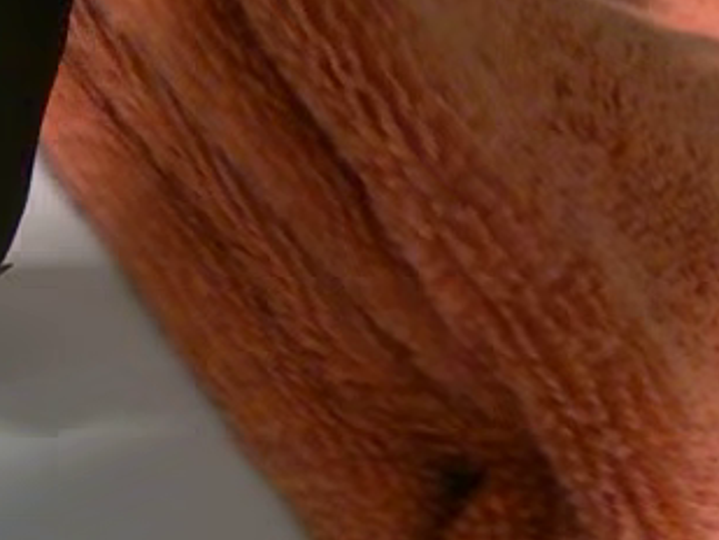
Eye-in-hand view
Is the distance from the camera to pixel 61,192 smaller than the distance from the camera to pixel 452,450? no
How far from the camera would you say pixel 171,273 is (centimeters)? 12.7 centimetres
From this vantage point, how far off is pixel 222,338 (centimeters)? 12.2 centimetres
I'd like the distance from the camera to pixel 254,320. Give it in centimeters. 12.1 centimetres
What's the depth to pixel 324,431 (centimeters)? 11.4 centimetres
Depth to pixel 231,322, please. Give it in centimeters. 12.2 centimetres
